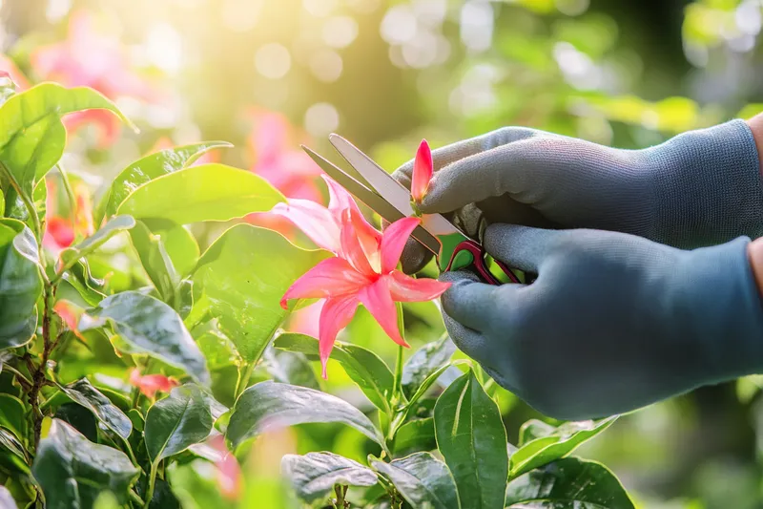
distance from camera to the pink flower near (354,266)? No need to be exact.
The camera is 547 millimeters from the pink flower near (354,266).

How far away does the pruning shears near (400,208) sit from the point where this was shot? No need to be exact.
It's 598 millimeters away.

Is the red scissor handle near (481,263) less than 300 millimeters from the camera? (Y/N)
N

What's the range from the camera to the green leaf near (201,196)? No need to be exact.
Maybe 530 millimeters.

